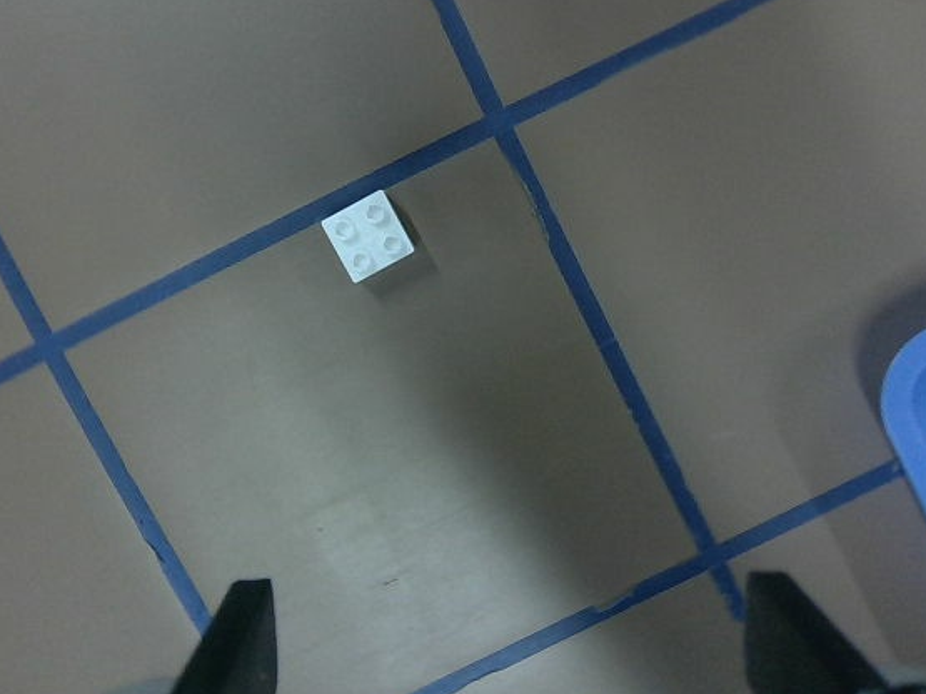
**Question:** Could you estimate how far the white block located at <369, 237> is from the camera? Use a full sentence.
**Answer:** The distance between the lens and the white block located at <369, 237> is 36.0 centimetres.

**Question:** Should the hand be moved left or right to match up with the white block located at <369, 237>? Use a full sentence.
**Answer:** The white block located at <369, 237> is positioned to the gripper's left.

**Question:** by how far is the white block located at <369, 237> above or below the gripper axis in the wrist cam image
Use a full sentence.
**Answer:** Aligning the fingers with the white block located at <369, 237>, as seen in the wrist camera, takes a vertical move of 7.2 centimetres up.

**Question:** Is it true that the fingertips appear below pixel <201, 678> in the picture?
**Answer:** No.

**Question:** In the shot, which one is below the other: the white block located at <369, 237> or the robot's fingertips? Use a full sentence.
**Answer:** In the shot, the robot's fingertips are below the white block located at <369, 237>.

